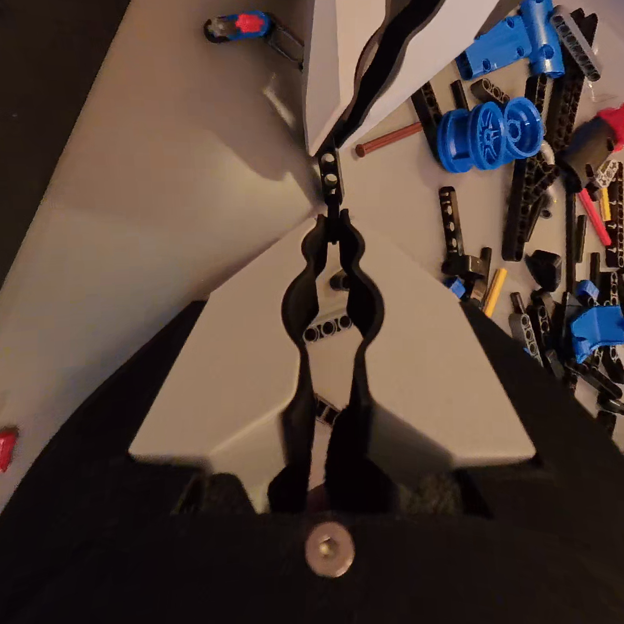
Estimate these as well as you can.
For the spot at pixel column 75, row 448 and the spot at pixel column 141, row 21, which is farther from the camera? That's the spot at pixel column 141, row 21.
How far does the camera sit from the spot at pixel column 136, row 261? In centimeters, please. I'd estimate 13.9 centimetres.
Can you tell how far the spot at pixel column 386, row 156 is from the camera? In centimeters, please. 18.1 centimetres.
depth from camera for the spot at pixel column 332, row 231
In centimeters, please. Somewhere near 14.2 centimetres.
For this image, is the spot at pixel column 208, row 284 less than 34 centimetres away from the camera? yes
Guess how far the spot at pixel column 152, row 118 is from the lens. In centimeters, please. 13.7 centimetres from the camera.
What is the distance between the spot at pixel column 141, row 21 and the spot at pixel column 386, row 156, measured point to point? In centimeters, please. Somewhere around 10.8 centimetres.
